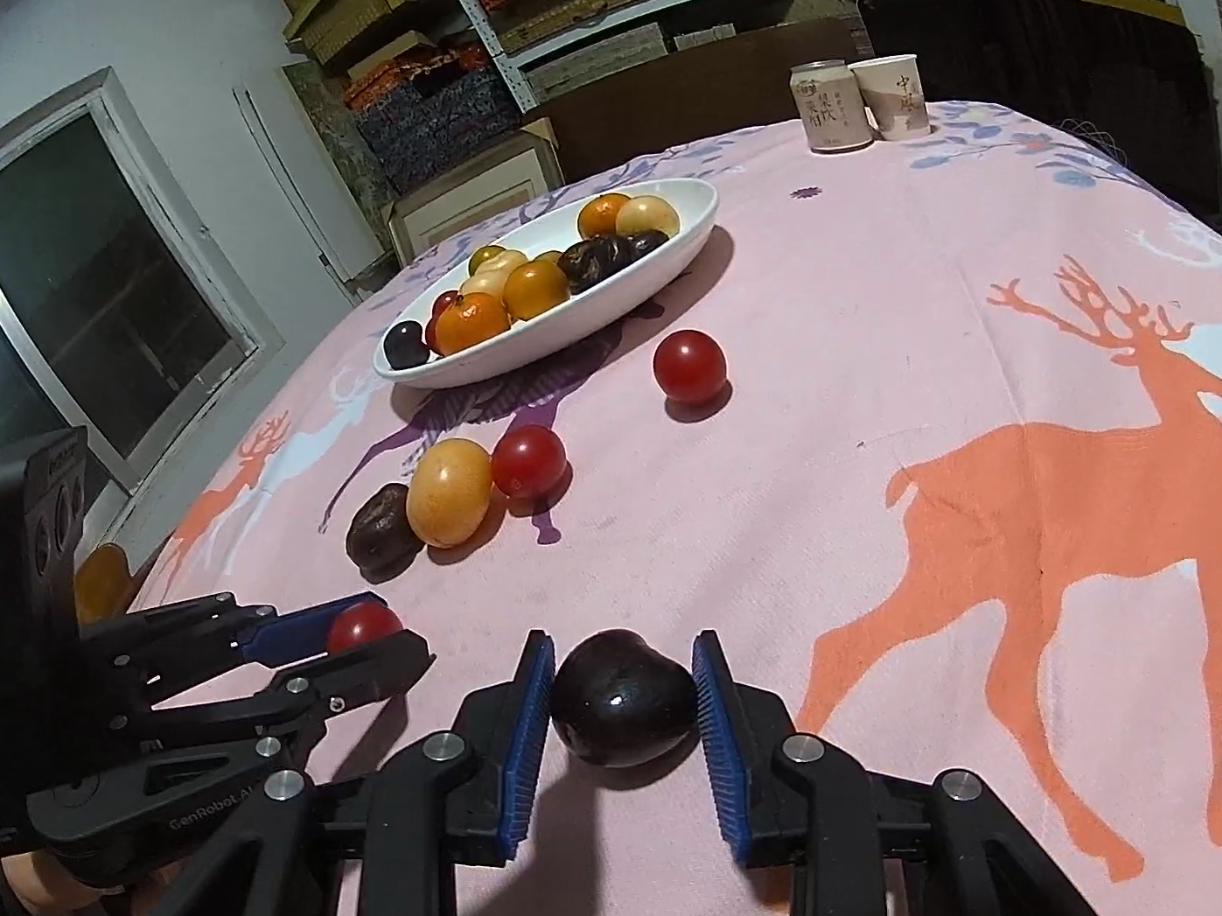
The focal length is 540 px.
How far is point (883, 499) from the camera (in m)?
0.144
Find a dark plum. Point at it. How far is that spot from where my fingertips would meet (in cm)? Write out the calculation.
Where the fingertips would meet: at (628, 659), depth ≈ 12.9 cm
Dark plum: at (623, 695), depth ≈ 10.8 cm
Ahead = object depth - fingertip depth = 10.8 - 12.9 = -2.1 cm
Right of the fingertips ≈ -0.1 cm
Down from the fingertips ≈ 0.2 cm
Total distance = sqrt(ahead^2 + right^2 + down^2) = sqrt((-2.1)^2 + (-0.1)^2 + 0.2^2) = 2.1 cm
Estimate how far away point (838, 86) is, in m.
0.344
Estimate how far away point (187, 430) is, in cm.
105.8
